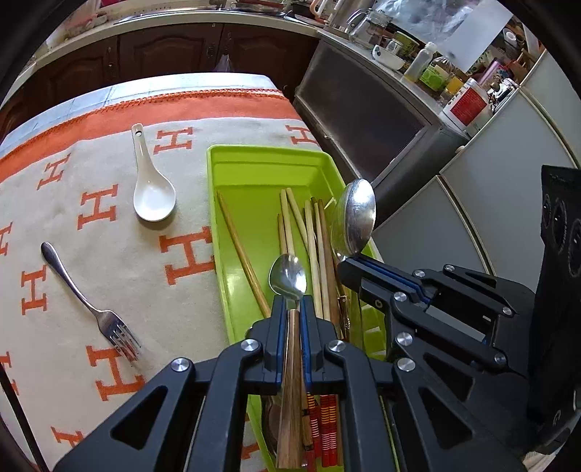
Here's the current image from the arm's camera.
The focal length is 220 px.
1. Now find how far the green tray at 232,159 is from the table at 232,82.
(A) 0.19m (B) 0.27m
B
2. Now find how far the wooden-handled spoon at 287,277 is from the H-patterned blanket at 108,232.
(A) 0.30m (B) 1.08m (C) 0.16m (D) 0.57m
C
3. Now find how far the spot at pixel 334,302 is from the spot at pixel 450,350.
(A) 0.05m (B) 0.11m (C) 0.02m (D) 0.01m
B
4. Now find how far the spot at pixel 321,430 is from the spot at pixel 121,202.
(A) 0.16m (B) 0.25m
B
5. Now find how far the spot at pixel 128,354 is from the spot at pixel 272,102.
(A) 0.26m (B) 0.18m (C) 0.38m
C
6. What distance is the green tray at 232,159 from the camera at?
(A) 0.31m (B) 0.18m
B
7. Between the spot at pixel 128,354 and the table at 232,82, how much farther out is the latter?
(A) 0.31m (B) 0.47m (C) 0.21m (D) 0.70m
C
